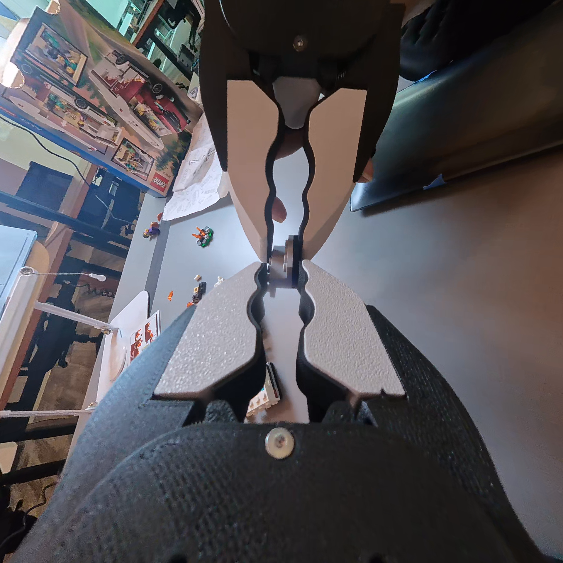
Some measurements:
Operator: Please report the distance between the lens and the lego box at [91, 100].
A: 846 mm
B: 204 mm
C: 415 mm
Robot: C
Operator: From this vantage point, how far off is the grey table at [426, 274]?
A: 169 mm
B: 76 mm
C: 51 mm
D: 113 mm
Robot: A
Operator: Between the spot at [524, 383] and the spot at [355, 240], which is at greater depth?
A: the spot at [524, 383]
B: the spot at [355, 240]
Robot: B
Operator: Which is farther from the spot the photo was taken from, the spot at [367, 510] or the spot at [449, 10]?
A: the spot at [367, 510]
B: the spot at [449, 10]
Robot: B
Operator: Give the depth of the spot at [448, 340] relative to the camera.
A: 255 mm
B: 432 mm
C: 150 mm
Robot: C
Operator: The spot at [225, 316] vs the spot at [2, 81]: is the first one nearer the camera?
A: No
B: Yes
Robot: B
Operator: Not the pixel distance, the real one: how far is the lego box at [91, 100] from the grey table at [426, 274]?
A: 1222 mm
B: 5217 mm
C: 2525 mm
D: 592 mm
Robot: D
